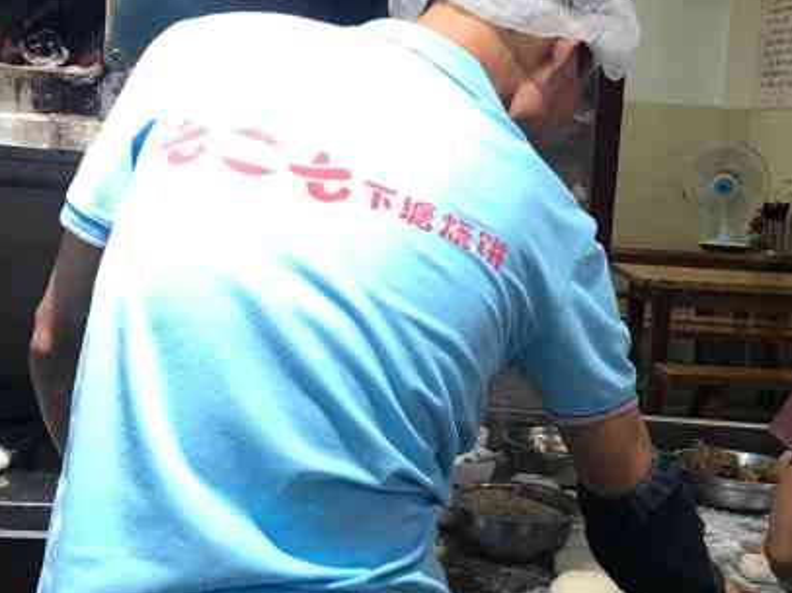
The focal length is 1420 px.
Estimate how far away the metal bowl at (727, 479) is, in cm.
274.6
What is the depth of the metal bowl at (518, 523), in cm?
234.4
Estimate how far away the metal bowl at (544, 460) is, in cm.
281.4
